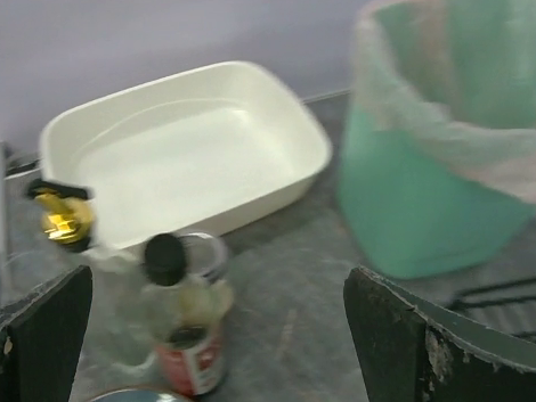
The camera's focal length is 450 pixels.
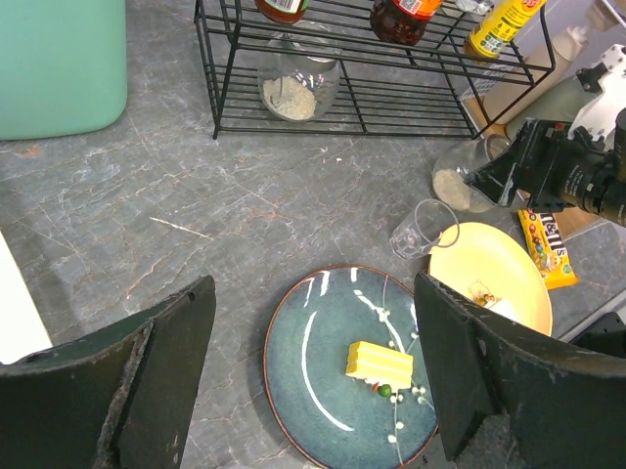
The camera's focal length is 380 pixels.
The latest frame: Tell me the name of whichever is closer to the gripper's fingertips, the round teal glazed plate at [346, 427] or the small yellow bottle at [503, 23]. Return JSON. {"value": "round teal glazed plate"}
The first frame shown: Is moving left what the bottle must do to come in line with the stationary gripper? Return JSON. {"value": false}
